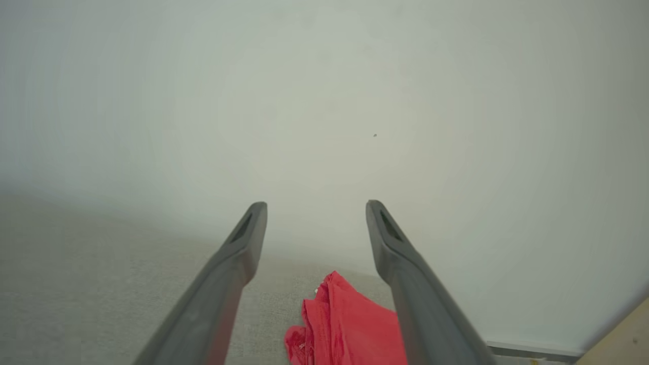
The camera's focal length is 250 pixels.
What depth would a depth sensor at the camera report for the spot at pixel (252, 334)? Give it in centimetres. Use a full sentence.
The distance between the lens and the spot at pixel (252, 334) is 26.4 centimetres.

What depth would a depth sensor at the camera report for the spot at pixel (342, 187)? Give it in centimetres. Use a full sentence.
From the viewpoint of this photo, the spot at pixel (342, 187) is 49.5 centimetres away.

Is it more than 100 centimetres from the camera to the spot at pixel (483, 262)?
no

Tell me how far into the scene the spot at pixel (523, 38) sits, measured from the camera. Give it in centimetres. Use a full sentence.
The spot at pixel (523, 38) has a depth from the camera of 40.1 centimetres.

